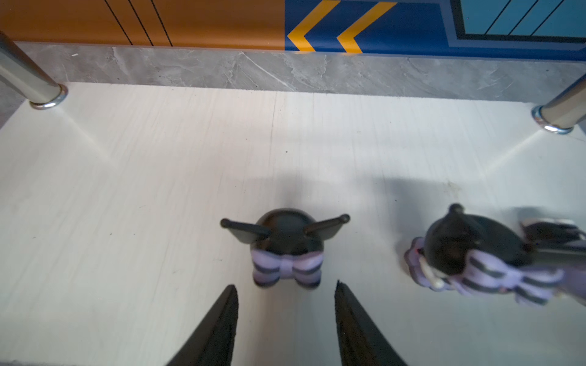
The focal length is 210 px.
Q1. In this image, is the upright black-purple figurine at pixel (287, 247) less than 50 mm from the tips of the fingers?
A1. Yes.

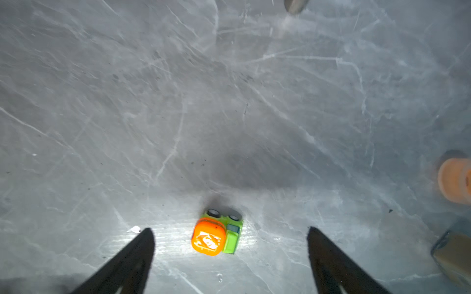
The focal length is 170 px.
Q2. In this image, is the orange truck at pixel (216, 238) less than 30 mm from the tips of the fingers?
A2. No.

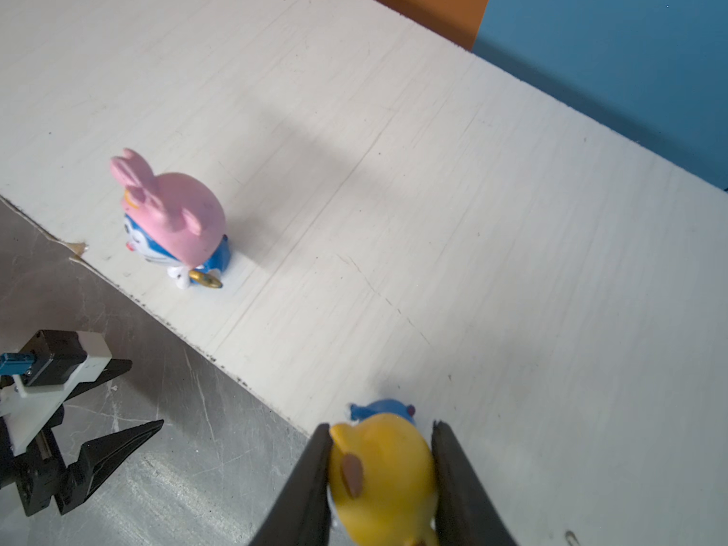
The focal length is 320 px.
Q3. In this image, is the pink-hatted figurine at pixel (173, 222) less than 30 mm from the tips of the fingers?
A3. No.

